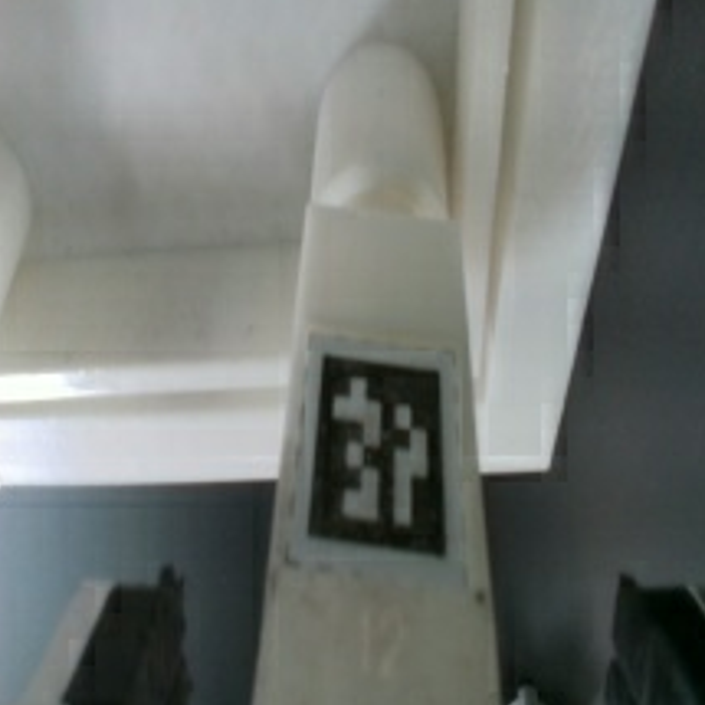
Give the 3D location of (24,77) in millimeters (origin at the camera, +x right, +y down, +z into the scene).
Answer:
(-82, -39, 131)

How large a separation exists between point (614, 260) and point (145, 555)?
0.686ft

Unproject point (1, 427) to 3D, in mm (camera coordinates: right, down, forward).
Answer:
(-102, 12, 152)

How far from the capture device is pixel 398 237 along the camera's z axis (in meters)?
0.099

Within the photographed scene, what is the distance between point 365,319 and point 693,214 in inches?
4.42

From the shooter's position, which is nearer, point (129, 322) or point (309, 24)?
point (309, 24)

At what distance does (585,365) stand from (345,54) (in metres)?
0.107

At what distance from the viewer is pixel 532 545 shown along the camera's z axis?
0.764 feet

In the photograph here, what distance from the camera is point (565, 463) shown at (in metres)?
0.204

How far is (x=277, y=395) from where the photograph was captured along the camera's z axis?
0.144 metres

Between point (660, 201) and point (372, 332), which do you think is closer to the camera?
point (372, 332)

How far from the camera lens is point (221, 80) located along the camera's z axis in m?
0.129

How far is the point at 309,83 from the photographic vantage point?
0.420 feet

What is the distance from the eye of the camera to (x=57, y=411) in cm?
14.9

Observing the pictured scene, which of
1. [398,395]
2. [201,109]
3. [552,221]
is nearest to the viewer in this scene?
[398,395]

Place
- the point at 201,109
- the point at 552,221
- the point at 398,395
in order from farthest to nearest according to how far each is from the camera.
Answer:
the point at 201,109, the point at 552,221, the point at 398,395

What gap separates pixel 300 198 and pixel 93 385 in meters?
0.064

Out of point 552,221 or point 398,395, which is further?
point 552,221

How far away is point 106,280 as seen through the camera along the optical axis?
6.06 inches

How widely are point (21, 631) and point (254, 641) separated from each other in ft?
0.417

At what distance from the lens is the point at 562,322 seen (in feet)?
0.411

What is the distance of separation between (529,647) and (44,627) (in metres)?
0.262

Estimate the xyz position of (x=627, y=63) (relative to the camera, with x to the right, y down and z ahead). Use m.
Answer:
(0.051, -0.030, 0.094)
